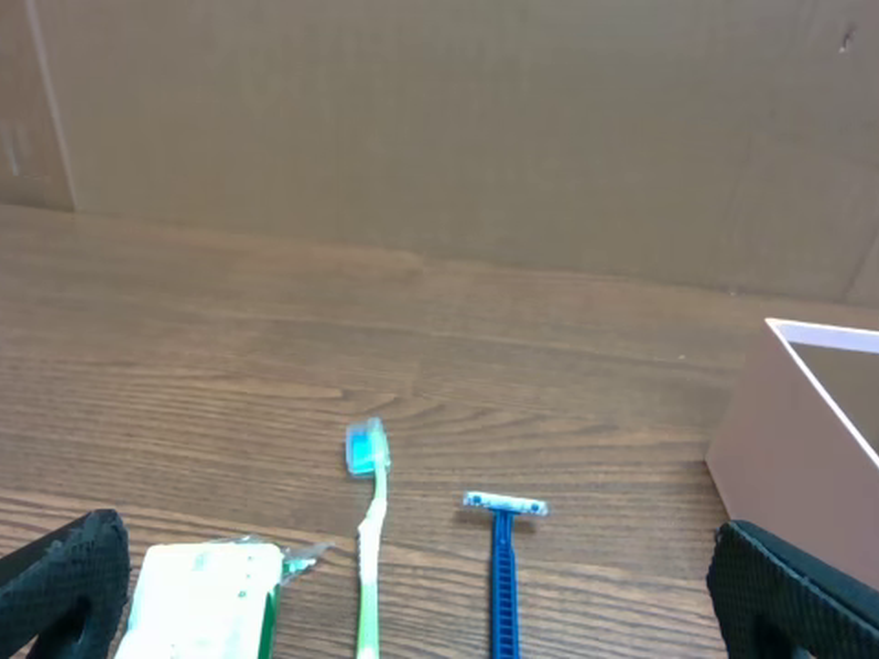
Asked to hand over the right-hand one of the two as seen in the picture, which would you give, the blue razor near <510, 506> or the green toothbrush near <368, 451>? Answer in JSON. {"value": "the blue razor"}
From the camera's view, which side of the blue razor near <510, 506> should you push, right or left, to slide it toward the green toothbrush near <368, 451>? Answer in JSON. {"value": "right"}
